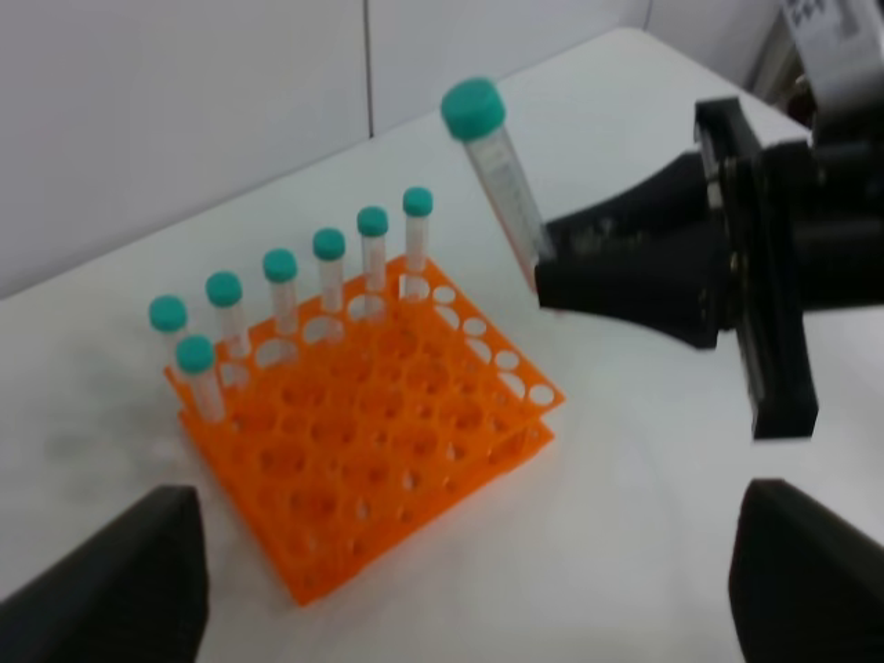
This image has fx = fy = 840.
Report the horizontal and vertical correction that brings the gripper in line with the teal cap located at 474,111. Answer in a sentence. 0.01m right and 0.04m up should do it.
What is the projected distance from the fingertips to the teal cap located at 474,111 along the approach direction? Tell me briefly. 0.18m in the pointing direction.
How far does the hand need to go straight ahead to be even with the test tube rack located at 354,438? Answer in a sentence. The test tube rack located at 354,438 is 0.36m ahead.
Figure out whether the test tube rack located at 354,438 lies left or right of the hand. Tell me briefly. Left, I think.
